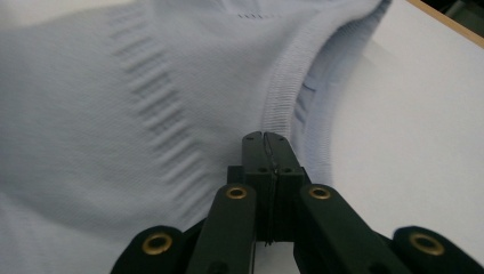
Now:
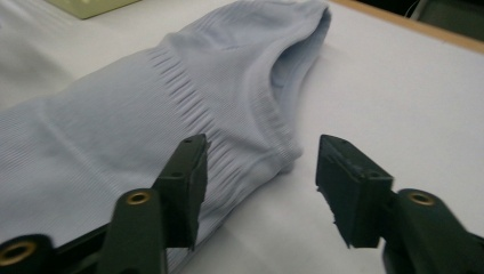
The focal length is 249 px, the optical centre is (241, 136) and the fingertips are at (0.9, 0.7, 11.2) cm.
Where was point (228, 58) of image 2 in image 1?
[245, 32]
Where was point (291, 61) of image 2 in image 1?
[331, 51]
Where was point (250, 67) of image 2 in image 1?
[279, 49]
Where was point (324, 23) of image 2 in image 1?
[382, 5]
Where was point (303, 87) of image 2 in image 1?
[340, 94]
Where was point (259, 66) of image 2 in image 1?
[295, 49]
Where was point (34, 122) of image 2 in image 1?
out of view
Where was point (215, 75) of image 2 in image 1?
[219, 57]
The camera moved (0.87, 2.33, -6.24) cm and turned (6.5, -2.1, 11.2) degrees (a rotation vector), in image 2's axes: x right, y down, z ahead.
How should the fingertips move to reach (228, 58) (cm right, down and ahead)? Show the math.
Match in image 1: (245, 32)
Lens distortion: small
With the camera's turn undone = (245, 32) rotated by (-6.5, 2.1, -11.2) degrees = (237, 64)
Parallax in x = 237 - 228 = 9 px, too small to triangulate
Depth by eye ≈ 18.3 cm
Right of the camera = (x - centre x) · depth / focal length = (228 - 241) · 18.3 / 249 = -1.0 cm
Down from the camera = (y - centre y) · depth / focal length = (58 - 136) · 18.3 / 249 = -5.7 cm
Offset = (right, down, depth) - fingertips = (-1.0, -5.7, 18.3) - (0.9, 0.7, 11.2) = (-1.9, -6.4, 7.1) cm
Between the fingers? no
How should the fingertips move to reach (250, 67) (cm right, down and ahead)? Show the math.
Match in image 1: (279, 49)
Lens distortion: small
With the camera's turn undone = (279, 49) rotated by (-6.5, 2.1, -11.2) degrees = (272, 73)
Parallax in x = 272 - 250 = 22 px
Pixels from centre = 272 - 241 = 31 px
Depth = (focal length · move right - pixels from centre · move ahead) / parallax = (249 · 0.87 - 31 · (-6.24)) / 22 = (216.63 - (-193.44)) / 22 = 410.07 / 22 = 18.6 cm
Right of the camera = (x - centre x) · depth / focal length = (250 - 241) · 18.6 / 249 = 0.7 cm
Down from the camera = (y - centre y) · depth / focal length = (67 - 136) · 18.6 / 249 = -5.2 cm
Offset = (right, down, depth) - fingertips = (0.7, -5.2, 18.6) - (0.9, 0.7, 11.2) = (-0.2, -5.9, 7.4) cm
Between the fingers? no
